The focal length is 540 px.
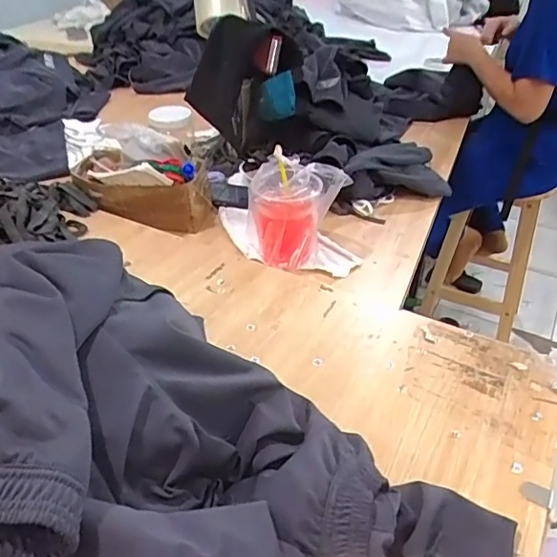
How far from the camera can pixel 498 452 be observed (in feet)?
1.847

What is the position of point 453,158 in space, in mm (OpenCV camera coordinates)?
(437, -301, 1353)

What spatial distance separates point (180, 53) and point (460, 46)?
85.2 centimetres

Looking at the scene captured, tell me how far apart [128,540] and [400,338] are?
443mm

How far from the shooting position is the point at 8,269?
0.428 m

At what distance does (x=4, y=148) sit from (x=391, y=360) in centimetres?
100.0

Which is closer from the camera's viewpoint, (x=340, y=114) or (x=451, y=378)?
(x=451, y=378)

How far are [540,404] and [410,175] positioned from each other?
57.8 cm

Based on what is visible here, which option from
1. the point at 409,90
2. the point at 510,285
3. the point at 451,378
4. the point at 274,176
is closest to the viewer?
the point at 451,378

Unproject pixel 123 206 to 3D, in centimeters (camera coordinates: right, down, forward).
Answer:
(-27.4, -12.7, 95.8)

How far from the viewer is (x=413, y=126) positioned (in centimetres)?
130.4

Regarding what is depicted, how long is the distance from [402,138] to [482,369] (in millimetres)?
808

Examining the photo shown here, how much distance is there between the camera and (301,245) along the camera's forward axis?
0.864 metres

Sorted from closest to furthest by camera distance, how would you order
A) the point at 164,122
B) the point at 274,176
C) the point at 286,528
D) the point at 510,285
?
the point at 286,528
the point at 274,176
the point at 164,122
the point at 510,285

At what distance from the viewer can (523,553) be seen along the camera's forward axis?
18.77 inches

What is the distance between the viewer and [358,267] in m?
0.899

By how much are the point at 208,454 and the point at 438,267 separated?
1.335 meters

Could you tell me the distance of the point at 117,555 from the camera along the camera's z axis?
0.341 metres

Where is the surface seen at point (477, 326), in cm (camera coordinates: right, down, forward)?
(70.1, 16.9, 191.0)

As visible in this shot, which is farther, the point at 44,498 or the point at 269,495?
the point at 269,495

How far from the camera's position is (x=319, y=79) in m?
1.178

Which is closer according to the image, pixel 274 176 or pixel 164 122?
pixel 274 176

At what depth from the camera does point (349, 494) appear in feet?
1.423
